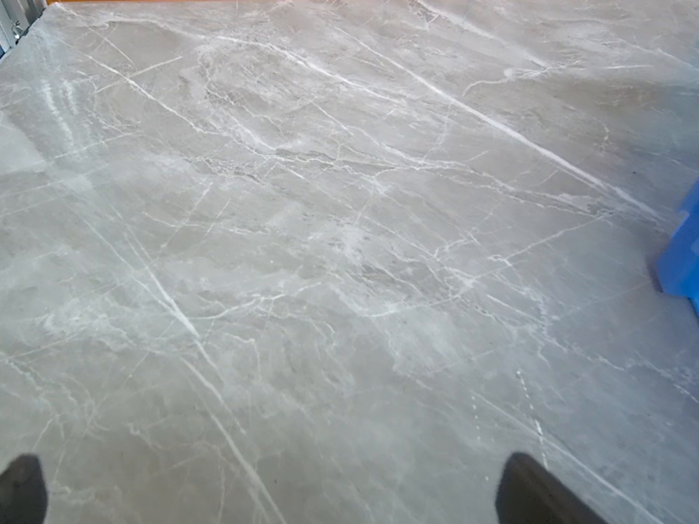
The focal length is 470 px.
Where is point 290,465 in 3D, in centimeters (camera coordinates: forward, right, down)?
(16.6, -2.2, 6.4)

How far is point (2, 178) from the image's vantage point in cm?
23.3

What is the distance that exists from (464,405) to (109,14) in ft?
1.210

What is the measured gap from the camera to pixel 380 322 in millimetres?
200

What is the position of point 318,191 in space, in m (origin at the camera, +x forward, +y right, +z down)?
(0.240, -0.017, -0.034)

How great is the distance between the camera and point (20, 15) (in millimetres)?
370

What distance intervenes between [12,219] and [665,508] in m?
0.287

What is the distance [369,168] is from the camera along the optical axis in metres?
0.251

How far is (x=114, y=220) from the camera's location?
0.723 ft

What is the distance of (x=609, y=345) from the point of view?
20.1cm

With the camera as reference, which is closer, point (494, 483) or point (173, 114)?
point (494, 483)

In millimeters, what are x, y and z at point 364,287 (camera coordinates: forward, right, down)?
(208, 5, 10)

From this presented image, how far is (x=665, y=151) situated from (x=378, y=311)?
18.1 cm

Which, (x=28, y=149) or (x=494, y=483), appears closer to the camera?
(x=494, y=483)

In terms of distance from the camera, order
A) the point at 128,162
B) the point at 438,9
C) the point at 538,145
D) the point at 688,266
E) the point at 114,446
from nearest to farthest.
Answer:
the point at 114,446, the point at 688,266, the point at 128,162, the point at 538,145, the point at 438,9

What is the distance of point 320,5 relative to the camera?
35.5cm

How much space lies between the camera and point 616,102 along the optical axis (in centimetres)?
29.2

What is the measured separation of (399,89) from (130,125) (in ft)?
0.549

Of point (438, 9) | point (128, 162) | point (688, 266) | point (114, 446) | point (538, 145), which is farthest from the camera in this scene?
point (438, 9)

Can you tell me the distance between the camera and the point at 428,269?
21.6cm

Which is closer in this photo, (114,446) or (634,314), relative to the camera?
(114,446)

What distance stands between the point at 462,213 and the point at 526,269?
1.48 inches

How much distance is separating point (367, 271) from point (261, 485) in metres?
0.092
